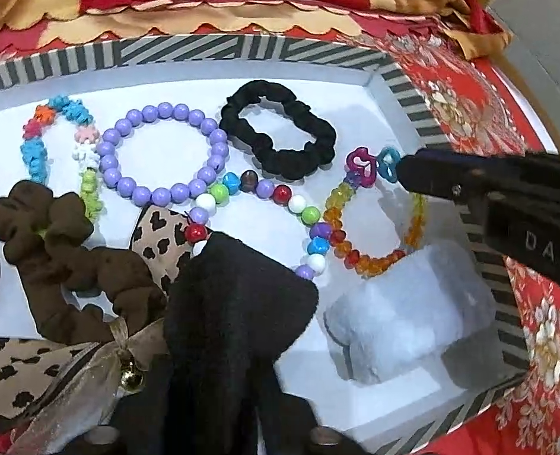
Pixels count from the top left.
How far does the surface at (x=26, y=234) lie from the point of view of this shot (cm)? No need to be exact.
12
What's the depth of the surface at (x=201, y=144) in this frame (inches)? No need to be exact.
8
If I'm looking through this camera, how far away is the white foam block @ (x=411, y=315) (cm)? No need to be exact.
15
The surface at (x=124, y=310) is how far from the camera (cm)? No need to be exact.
13
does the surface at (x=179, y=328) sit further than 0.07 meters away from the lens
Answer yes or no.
Yes
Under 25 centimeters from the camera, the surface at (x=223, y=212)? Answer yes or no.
Yes
